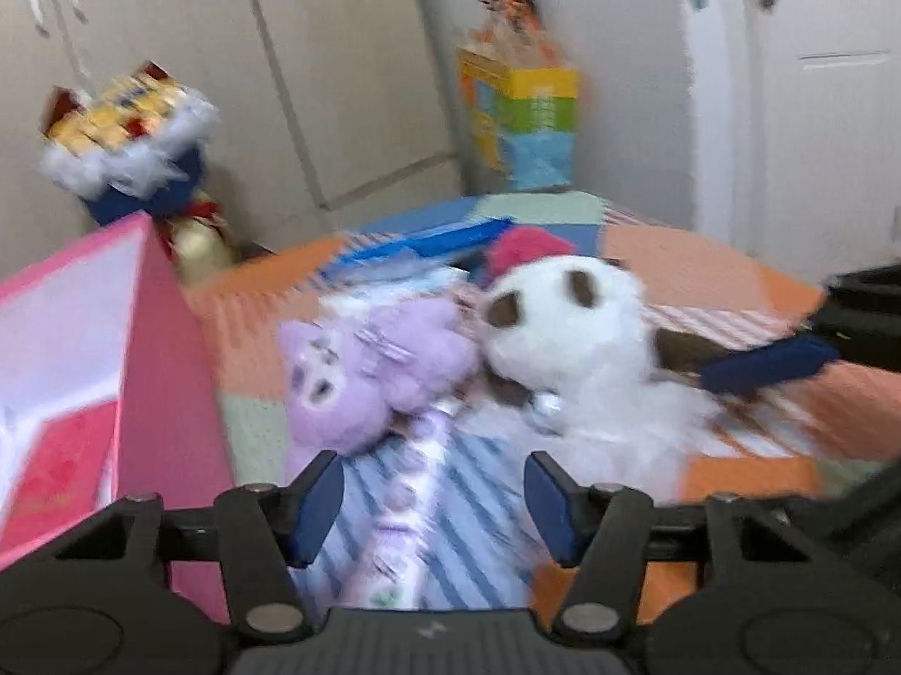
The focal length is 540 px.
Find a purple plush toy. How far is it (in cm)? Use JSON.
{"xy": [353, 371], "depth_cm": 24.9}
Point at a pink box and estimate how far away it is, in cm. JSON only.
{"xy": [92, 326], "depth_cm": 33.9}
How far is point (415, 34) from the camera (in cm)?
101.5
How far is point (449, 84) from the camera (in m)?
1.08
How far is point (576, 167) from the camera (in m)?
0.85
